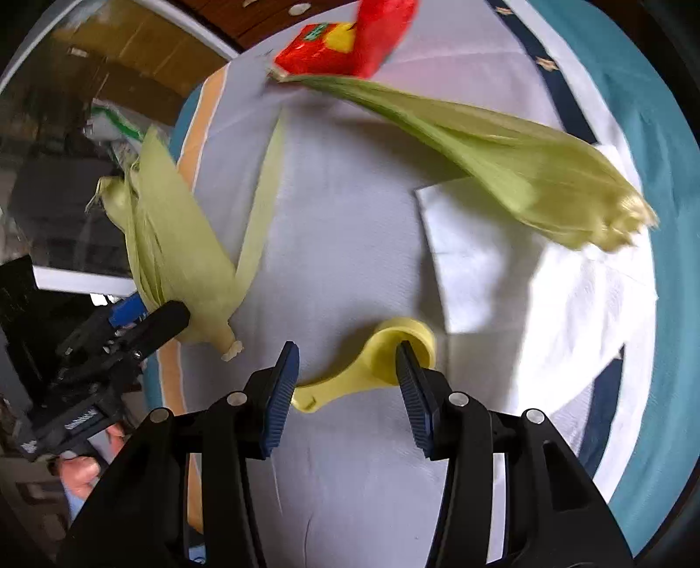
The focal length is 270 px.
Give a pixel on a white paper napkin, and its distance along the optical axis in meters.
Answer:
[481, 261], 0.112 meters

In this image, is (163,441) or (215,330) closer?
(163,441)

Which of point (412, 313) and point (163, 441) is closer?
point (163, 441)

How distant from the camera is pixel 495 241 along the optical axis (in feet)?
0.362

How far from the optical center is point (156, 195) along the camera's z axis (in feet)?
0.426

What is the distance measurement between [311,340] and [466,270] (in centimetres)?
9.2

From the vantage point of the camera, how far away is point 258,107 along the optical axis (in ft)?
0.657

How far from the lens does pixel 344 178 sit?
152 millimetres

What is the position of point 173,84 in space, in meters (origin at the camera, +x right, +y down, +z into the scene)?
(-0.541, -0.617, 0.538)

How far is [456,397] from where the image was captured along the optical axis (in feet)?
0.248

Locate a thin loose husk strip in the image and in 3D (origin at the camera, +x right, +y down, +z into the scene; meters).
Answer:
(262, 192), at (-0.061, -0.065, 0.181)

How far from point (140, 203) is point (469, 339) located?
7.97 inches

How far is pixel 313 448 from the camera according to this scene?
144 mm

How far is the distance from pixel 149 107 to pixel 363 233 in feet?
2.974

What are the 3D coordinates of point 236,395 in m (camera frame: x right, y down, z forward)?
(-0.036, 0.037, 0.077)

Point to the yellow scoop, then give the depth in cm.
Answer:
(372,362), 12.5 cm

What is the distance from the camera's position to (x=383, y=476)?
0.123 metres

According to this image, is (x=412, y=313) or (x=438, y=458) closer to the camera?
(x=438, y=458)

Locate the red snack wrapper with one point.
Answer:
[345,44]

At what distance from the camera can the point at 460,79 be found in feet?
0.407

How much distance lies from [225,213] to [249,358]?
116mm
